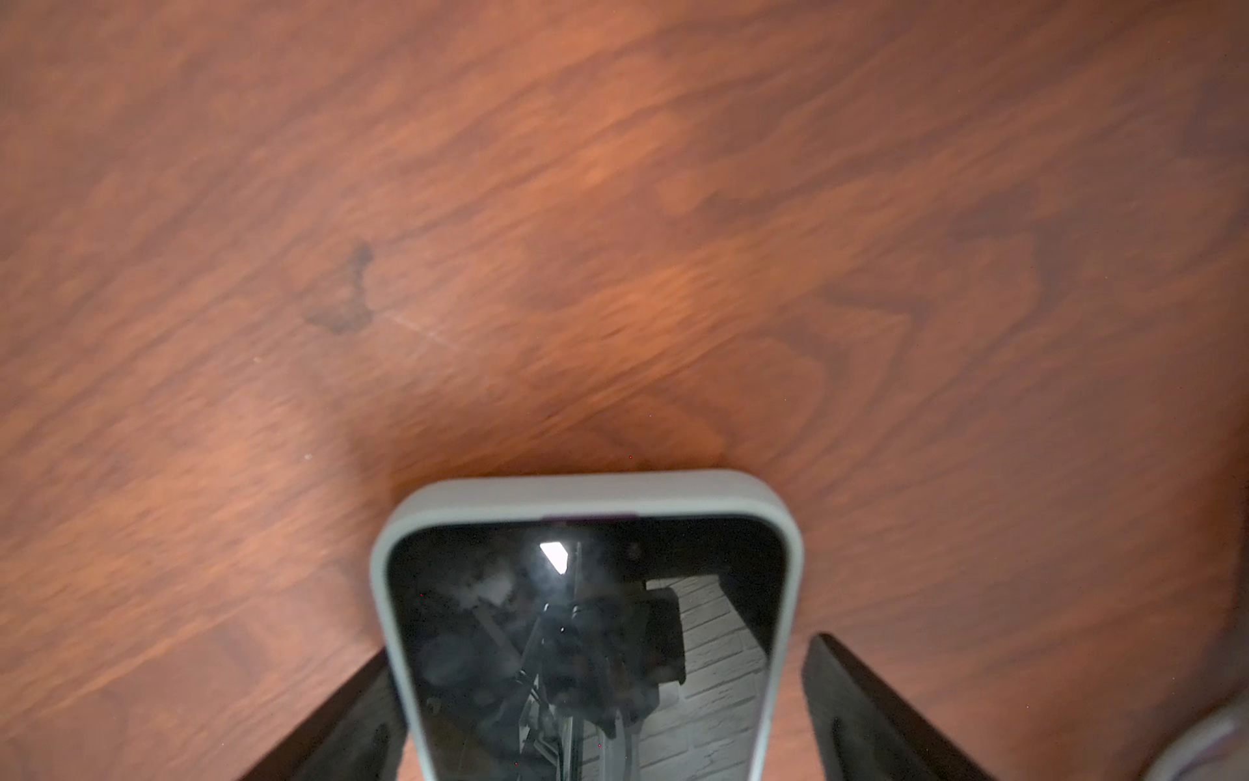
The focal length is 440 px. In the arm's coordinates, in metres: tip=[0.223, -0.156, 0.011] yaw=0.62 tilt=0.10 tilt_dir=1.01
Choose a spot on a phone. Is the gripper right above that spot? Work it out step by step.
Phone: at (589, 641)
Going straight down, the gripper lands at: (616, 649)
Offset right in the picture ≈ -0.006 m
Offset up in the picture ≈ 0.014 m
Picture right, in the arm's axes = (cos(yaw), sin(yaw)) = (cos(0.62), sin(0.62)) = (0.814, 0.581)
Picture up, in the arm's axes = (-sin(yaw), cos(yaw)) = (-0.581, 0.814)
Move = offset right × picture right + offset up × picture up = -0.006 × (0.814, 0.581) + 0.014 × (-0.581, 0.814) = (-0.013, 0.008) m
Goal = tip + move = (0.223, -0.156) + (-0.013, 0.008) = (0.210, -0.148) m
Length of the move = √((-0.013)² + 0.008²) = 0.015 m
Lined up (within 0.02 m)? 0.015 < 0.02, so yes
